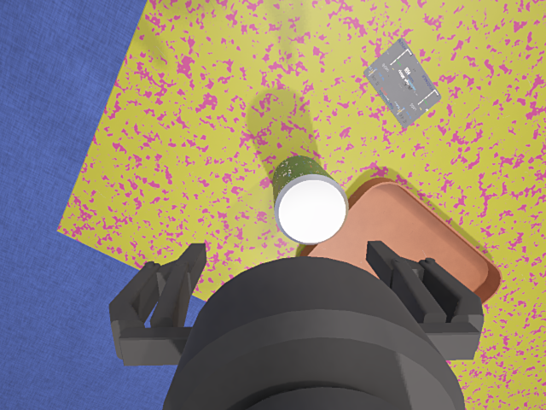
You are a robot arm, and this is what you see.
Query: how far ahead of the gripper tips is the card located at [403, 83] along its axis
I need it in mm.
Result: 193 millimetres
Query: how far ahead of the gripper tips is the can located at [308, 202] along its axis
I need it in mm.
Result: 76 millimetres
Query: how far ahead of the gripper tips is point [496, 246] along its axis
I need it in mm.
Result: 202 millimetres
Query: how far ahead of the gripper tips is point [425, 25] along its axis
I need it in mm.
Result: 192 millimetres
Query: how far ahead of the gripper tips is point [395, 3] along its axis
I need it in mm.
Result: 191 millimetres
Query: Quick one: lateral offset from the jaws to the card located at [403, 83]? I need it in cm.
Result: Right by 14.6 centimetres
